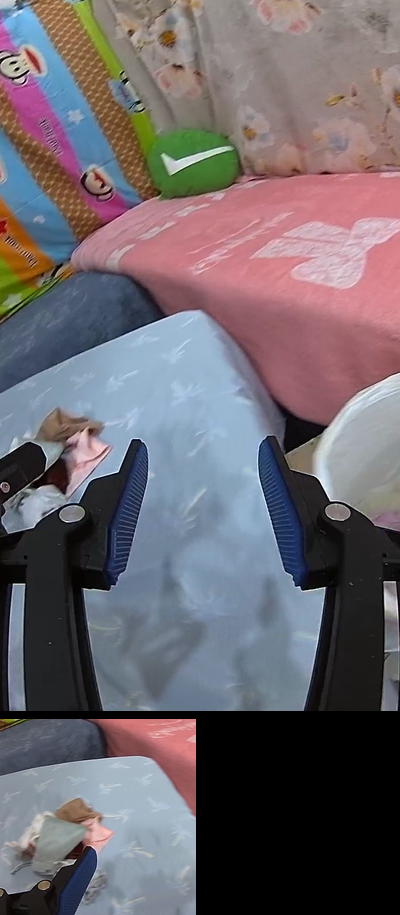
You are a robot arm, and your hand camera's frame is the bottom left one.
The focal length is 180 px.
Query: Which is the far one, the light-blue covered table at (146, 795) or the spot at pixel (9, 785)?
Result: The spot at pixel (9, 785).
Query: Tell me the distance from the camera to the spot at pixel (188, 834).
Result: ~30.6 centimeters.
Query: how about the spot at pixel (74, 793), is it farther than 80 centimeters from the camera
Result: No.
Query: Looking at this photo, what's the depth of the spot at pixel (93, 844)?
Result: ~30.8 centimeters.
Query: Camera distance of the spot at pixel (151, 880)?
Result: ~25.9 centimeters.
Query: how far is the spot at pixel (74, 793) from the spot at pixel (151, 880) in real life
Result: ~24.9 centimeters.
Query: So how far away from us is the spot at pixel (185, 722) in this picture?
Result: ~60.5 centimeters.
Query: depth of the spot at pixel (165, 736)
Result: ~50.0 centimeters.
